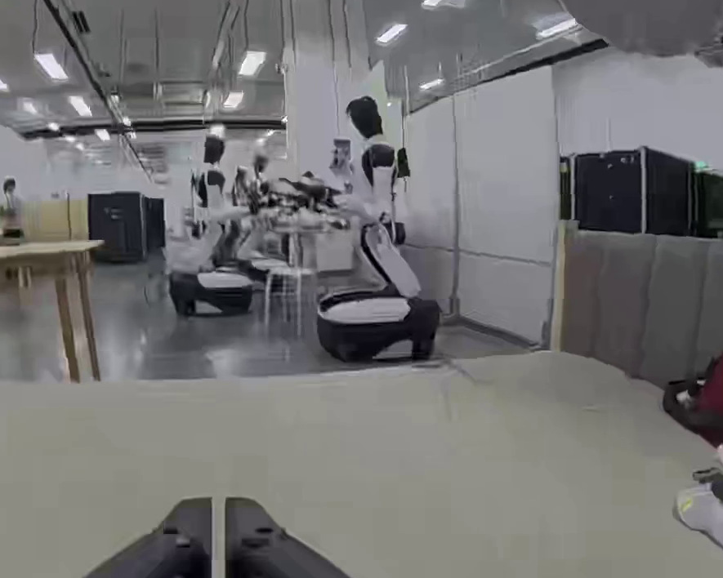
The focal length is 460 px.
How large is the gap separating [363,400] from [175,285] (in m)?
3.073

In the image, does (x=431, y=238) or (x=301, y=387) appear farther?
(x=431, y=238)

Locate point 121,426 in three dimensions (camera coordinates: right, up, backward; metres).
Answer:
(-0.424, -0.255, -0.736)

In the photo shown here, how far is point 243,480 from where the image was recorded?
0.615 metres

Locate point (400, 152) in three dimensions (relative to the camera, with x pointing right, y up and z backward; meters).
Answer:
(0.254, 0.789, -2.679)

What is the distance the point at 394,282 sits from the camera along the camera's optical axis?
2814mm

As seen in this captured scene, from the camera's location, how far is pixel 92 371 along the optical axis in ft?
7.096

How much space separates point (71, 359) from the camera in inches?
63.33

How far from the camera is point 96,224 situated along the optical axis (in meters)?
6.534

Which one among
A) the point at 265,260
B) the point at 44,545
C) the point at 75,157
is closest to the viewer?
the point at 44,545

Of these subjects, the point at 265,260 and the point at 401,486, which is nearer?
the point at 401,486

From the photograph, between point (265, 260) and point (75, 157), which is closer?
point (265, 260)

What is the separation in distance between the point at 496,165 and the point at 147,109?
6801 mm

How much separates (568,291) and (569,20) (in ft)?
28.820

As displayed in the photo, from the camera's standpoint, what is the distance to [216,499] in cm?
55.8

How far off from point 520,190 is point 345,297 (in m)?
1.383

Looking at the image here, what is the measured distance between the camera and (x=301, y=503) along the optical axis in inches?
22.49

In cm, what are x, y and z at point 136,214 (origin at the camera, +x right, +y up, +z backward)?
(-353.0, 123.9, -674.2)

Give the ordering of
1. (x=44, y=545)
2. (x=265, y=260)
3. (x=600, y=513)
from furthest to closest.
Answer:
(x=265, y=260)
(x=600, y=513)
(x=44, y=545)

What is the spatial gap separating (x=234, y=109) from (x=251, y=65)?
3.130ft

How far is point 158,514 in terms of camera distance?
50.3 centimetres

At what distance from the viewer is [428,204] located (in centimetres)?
397.7

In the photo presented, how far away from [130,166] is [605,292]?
7.405 meters
